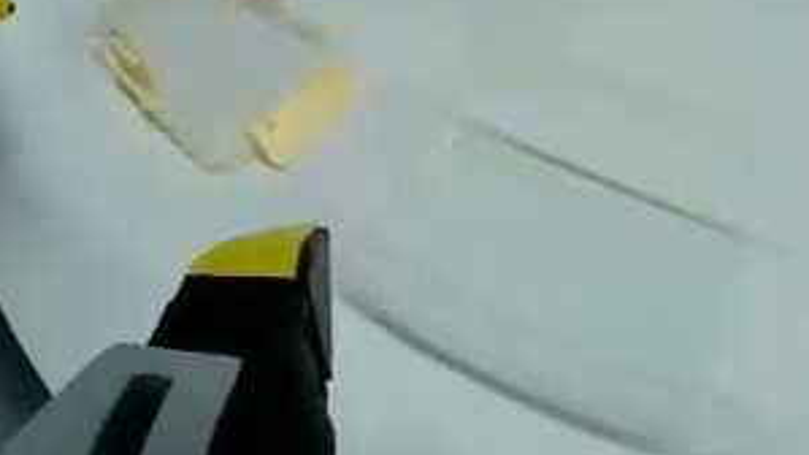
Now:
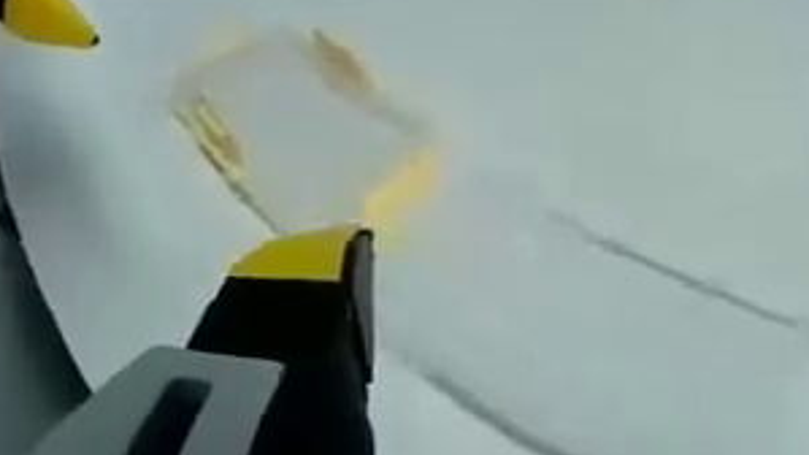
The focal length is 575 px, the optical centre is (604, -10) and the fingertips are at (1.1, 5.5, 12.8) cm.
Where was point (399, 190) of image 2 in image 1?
[310, 102]
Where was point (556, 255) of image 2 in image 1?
[479, 169]
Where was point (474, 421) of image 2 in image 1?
[409, 351]
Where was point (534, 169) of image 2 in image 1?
[453, 82]
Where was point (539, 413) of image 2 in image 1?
[475, 335]
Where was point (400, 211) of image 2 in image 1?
[311, 123]
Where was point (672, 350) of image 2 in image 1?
[605, 262]
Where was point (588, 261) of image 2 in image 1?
[514, 173]
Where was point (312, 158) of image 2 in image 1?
[224, 79]
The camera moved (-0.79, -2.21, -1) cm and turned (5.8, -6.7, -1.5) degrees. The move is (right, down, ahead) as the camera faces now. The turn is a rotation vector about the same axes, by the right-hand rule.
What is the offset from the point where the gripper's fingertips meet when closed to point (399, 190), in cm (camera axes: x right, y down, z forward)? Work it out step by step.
Same point in image 1: (310, 102)
Lens distortion: too large to triangulate
Estimated depth ≈ 27.4 cm
Right of the camera ≈ -10.8 cm
Down from the camera ≈ 10.5 cm
Offset = (right, down, depth) − fingertips = (-10.8, 10.5, 27.4) − (1.1, 5.5, 12.8) = (-11.9, 5.0, 14.6) cm
If I closed now, would that point be between the fingertips? no
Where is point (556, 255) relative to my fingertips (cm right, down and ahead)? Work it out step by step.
Same point in image 1: (479, 169)
Lens distortion: too large to triangulate
Estimated depth ≈ 25.4 cm
Right of the camera ≈ -2.3 cm
Down from the camera ≈ 12.7 cm
Offset = (right, down, depth) − fingertips = (-2.3, 12.7, 25.4) − (1.1, 5.5, 12.8) = (-3.4, 7.2, 12.6) cm
If I closed now, would that point be between the fingertips? no
